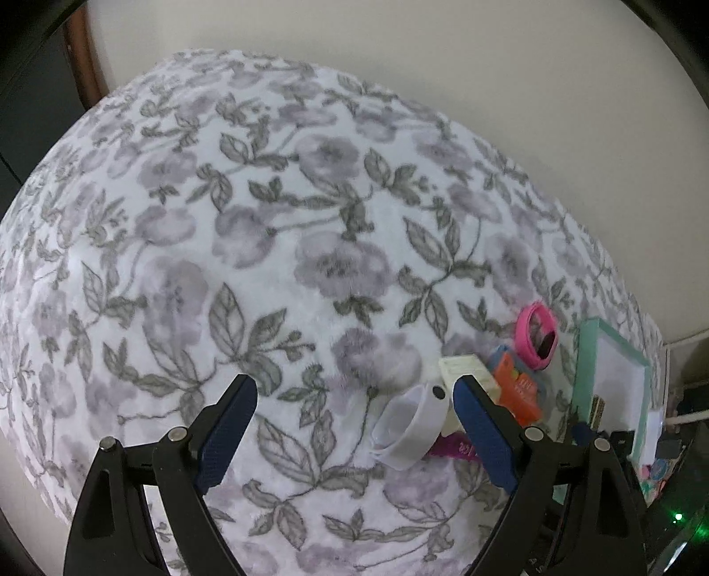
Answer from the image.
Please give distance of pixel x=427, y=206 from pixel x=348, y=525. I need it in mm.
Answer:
Approximately 281 mm
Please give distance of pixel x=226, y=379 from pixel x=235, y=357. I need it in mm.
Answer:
Approximately 17 mm
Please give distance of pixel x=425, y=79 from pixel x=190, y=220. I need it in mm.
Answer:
Approximately 355 mm
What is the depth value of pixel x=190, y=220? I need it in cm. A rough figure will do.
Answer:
Approximately 19 cm
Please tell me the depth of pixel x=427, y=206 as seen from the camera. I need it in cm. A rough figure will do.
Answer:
Approximately 24 cm
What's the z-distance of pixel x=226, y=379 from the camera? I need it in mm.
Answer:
Approximately 168 mm
